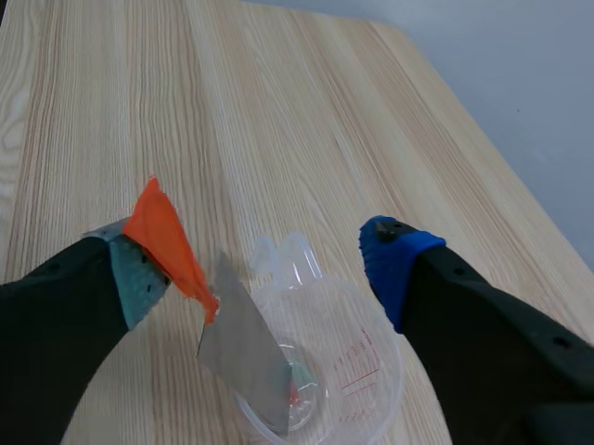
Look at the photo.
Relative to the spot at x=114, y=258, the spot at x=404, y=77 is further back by 18 inches.
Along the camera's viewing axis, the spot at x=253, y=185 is 14 inches out.
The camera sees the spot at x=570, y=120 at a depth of 27 inches.
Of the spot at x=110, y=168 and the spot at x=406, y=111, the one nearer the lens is the spot at x=110, y=168.
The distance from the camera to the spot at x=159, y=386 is 9 inches.
